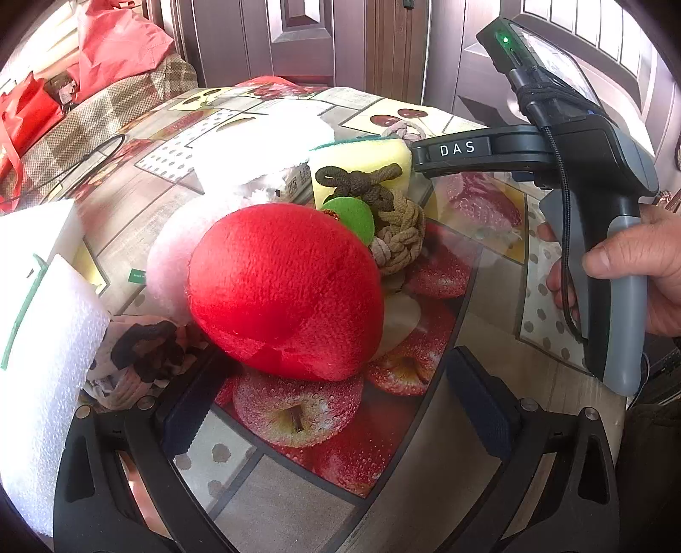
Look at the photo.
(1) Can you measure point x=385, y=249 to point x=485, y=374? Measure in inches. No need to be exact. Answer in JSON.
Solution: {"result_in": 3}
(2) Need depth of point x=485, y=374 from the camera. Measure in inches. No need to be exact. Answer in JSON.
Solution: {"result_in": 3}
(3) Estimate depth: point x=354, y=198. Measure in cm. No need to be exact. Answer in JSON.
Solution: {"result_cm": 13}
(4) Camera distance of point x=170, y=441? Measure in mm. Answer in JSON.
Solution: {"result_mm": 55}
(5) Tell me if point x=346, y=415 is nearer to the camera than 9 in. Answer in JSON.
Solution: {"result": true}
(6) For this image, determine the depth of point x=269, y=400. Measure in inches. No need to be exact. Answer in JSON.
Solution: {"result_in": 4}
